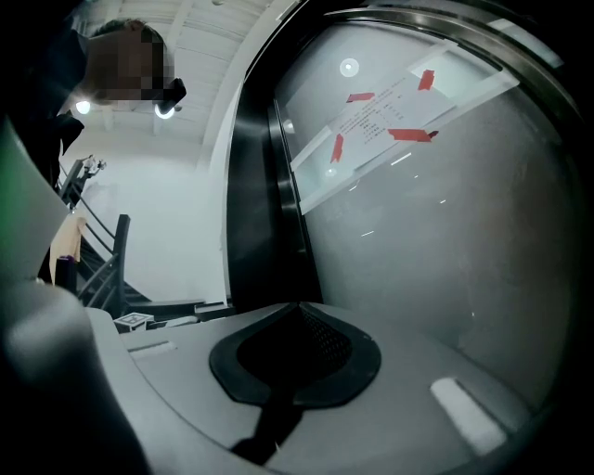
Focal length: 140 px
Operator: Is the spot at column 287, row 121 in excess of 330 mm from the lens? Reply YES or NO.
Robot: YES
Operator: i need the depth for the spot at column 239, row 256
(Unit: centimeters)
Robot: Maybe 38.8 cm.
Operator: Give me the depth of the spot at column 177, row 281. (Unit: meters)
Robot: That's 2.396 m.
